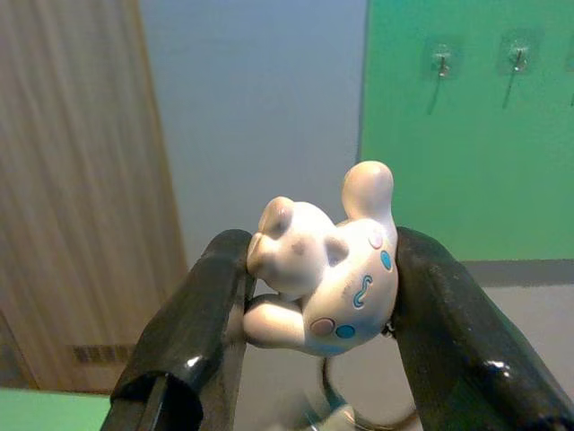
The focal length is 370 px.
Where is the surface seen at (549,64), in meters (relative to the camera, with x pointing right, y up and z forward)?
(0.321, 0.190, 0.453)

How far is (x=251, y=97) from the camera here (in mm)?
485

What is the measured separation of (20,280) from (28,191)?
0.709 ft

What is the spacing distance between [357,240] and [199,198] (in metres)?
0.495

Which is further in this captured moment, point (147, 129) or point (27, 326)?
point (27, 326)

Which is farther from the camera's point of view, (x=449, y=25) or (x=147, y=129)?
(x=147, y=129)

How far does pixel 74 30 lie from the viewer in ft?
1.993

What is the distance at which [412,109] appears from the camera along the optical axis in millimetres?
477

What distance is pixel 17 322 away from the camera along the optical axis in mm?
835

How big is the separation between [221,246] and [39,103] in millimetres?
746

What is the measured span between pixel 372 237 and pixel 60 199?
0.808 meters

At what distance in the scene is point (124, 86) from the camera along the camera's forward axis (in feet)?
2.121

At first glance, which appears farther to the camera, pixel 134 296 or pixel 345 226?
pixel 134 296

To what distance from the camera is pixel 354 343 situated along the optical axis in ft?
0.271

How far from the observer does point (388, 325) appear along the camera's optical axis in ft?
0.290

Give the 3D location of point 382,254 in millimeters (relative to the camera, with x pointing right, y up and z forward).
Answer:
(20, -8, 80)

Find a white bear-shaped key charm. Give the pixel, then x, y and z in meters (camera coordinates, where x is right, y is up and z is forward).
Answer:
(328, 268), at (0.008, -0.011, 0.079)

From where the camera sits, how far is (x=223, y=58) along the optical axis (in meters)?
0.464
